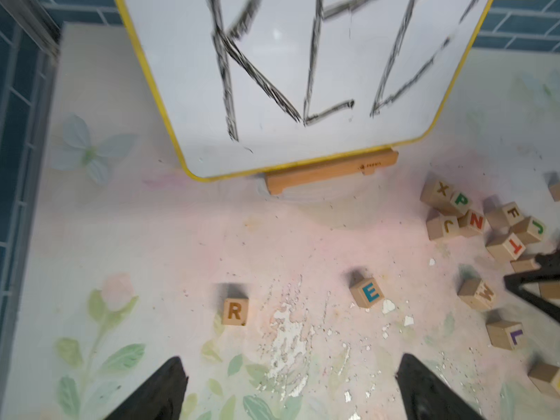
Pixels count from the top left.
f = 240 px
How far back from the lens is pixel x=93, y=110? 14.9 in
22 in: is pixel x=544, y=225 farther than that from the camera? No
Taking depth into account, what's the distance between pixel x=119, y=321 and pixel x=544, y=225? 24.8 in
what depth is pixel x=523, y=125 at 17.3 in
distance from pixel x=403, y=48 to pixel x=541, y=142? 16.1 in
